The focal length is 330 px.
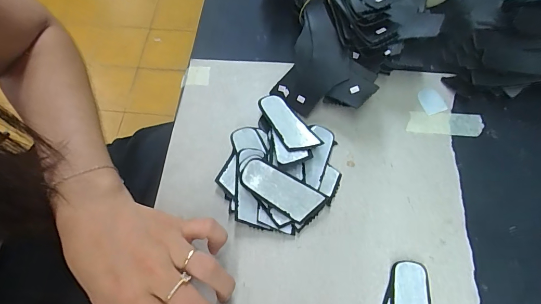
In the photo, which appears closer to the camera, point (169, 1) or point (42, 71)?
point (42, 71)

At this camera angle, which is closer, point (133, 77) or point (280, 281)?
point (280, 281)

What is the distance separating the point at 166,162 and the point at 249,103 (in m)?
0.099

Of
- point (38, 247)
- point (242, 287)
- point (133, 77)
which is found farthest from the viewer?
point (133, 77)

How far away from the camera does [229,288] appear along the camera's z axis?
245 millimetres

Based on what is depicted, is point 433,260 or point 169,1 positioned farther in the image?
point 169,1

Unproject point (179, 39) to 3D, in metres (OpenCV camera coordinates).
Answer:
(-0.372, -0.456, 1.350)

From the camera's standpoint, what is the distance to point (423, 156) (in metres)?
0.313

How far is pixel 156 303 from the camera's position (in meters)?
0.220

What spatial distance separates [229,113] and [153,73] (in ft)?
3.480

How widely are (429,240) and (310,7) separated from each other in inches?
9.57

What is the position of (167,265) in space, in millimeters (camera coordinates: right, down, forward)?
(-72, 79, 231)

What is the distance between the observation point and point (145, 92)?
1.254 m

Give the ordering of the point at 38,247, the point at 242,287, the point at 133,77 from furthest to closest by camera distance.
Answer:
the point at 133,77
the point at 38,247
the point at 242,287

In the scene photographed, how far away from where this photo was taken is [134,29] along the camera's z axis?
1339 millimetres

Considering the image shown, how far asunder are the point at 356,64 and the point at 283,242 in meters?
0.175

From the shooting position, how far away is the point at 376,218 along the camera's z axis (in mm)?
290

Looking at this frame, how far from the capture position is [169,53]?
4.344ft

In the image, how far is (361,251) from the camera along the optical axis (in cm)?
27.8

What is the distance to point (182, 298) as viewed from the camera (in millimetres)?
220

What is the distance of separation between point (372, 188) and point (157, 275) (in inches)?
7.57

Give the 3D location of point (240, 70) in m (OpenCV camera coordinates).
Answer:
(-0.032, -0.087, 0.352)

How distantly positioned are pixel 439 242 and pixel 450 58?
18.9cm
